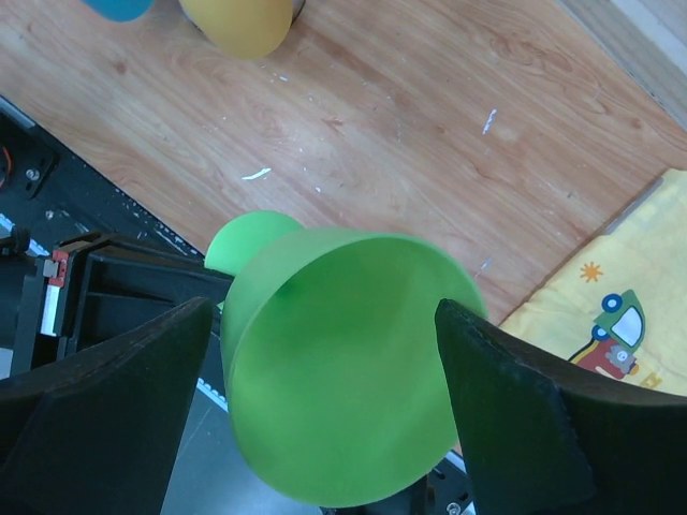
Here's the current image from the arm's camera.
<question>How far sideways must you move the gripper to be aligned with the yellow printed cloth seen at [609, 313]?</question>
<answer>right: 26.2 cm</answer>
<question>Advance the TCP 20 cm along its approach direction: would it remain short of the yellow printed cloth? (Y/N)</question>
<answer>N</answer>
